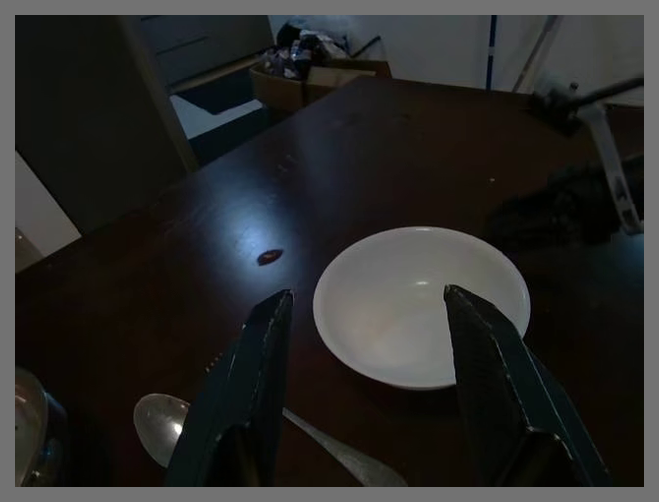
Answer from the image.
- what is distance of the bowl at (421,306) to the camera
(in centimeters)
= 34.6
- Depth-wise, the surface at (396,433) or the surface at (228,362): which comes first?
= surface at (228,362)
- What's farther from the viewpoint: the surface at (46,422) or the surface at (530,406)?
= surface at (46,422)
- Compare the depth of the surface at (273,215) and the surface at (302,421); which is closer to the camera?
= surface at (302,421)
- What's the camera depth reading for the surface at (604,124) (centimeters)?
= 26.2
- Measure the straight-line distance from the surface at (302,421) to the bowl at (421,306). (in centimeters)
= 13.6
